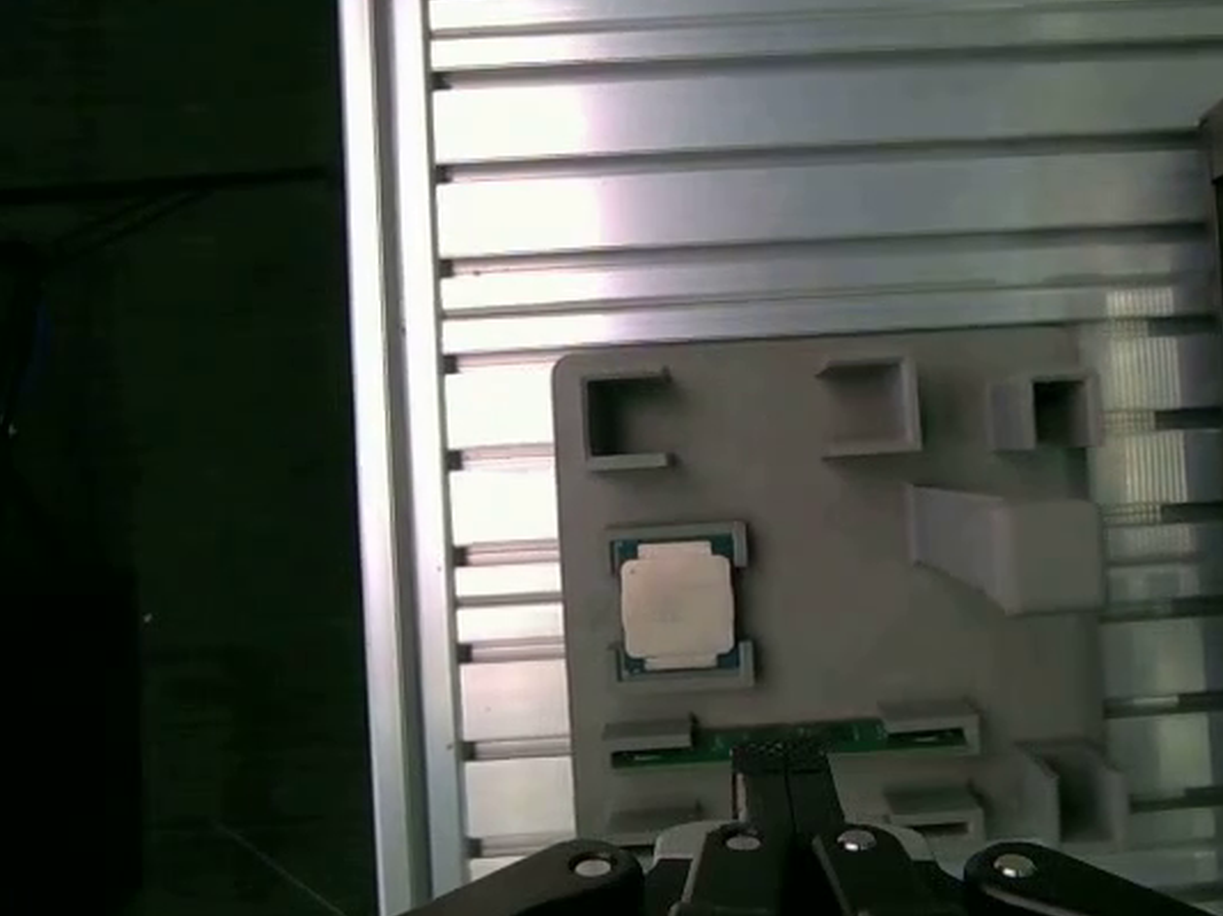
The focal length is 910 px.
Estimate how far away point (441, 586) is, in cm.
37.4
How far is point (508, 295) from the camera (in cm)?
38.0
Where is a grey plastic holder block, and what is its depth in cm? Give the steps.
Pixel: (1038, 409)
Edges: (986, 414), (1101, 407)
Apparent span = √((1101 - 986)² + (414 - 407)²) = 115 px
Physical span ≈ 4.5 cm
Distance from the camera = focal length × physical span / apparent span = 910 × 4.5 / 115 = 35.6 cm
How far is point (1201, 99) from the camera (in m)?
0.388
